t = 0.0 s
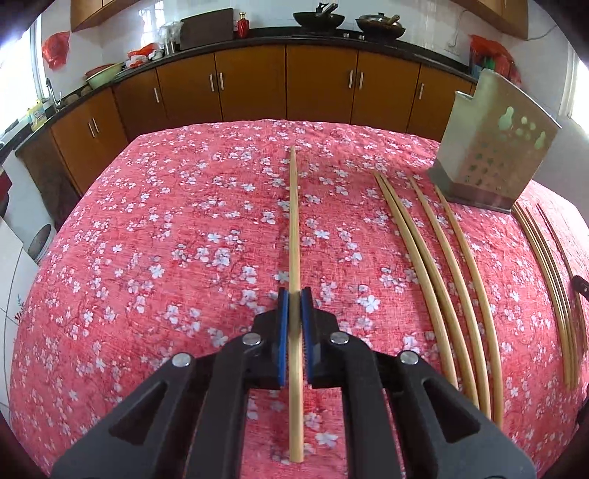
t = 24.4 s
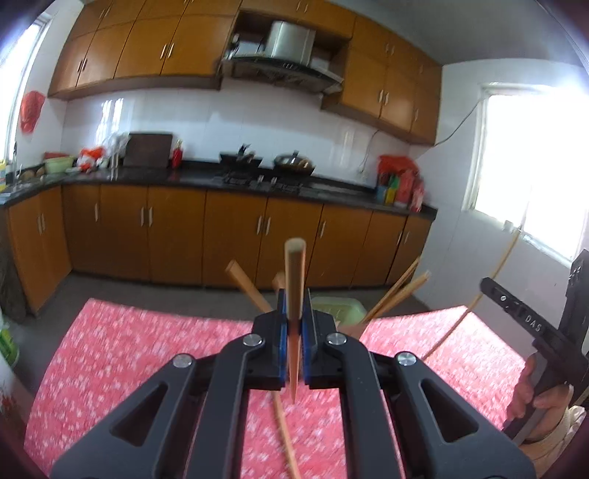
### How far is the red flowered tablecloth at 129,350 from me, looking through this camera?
It's about 30.1 cm away.

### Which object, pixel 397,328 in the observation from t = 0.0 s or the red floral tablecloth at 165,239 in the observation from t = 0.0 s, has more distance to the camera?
The farther one is the red floral tablecloth at 165,239 in the observation from t = 0.0 s.

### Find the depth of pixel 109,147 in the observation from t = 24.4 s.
It's 128.0 cm away.

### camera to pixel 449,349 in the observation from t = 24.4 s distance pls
Roughly 46.6 cm.

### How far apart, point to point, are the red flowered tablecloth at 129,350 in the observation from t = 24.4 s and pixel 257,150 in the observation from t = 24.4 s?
Looks like 176.0 cm.

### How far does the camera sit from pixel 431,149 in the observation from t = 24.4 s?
Its depth is about 186.1 cm.

